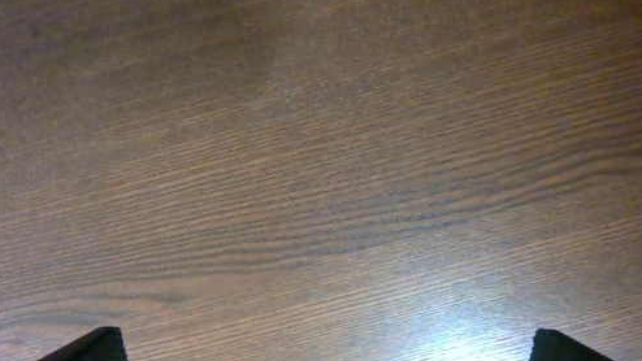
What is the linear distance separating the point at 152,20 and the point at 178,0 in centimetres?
1.8

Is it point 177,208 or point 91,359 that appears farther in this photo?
point 177,208

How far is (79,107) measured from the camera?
0.24m

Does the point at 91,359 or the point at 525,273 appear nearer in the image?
the point at 91,359

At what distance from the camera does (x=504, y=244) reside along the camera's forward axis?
9.49 inches

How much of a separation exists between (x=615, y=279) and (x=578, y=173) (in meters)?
0.07

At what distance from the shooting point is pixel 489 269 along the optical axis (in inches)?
9.50

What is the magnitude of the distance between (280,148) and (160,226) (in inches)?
3.20

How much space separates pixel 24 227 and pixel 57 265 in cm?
2.9

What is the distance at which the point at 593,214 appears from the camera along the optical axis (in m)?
0.24

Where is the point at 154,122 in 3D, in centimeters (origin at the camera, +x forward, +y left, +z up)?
(23.8, 9.4, 3.2)

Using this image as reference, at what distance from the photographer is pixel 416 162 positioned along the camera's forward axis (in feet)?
0.79

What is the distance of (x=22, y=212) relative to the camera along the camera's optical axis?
23.8 centimetres

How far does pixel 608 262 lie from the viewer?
0.24 meters

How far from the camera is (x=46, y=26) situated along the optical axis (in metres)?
0.24

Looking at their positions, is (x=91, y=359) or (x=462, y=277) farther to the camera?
(x=462, y=277)

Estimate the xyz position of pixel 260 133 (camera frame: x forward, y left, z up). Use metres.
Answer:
(0.239, 0.034, 0.027)

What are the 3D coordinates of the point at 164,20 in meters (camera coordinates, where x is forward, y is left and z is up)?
(0.237, 0.087, 0.089)

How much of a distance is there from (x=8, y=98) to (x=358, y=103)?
19.6 centimetres

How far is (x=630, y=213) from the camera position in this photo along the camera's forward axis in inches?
9.50

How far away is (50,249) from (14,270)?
0.078 feet
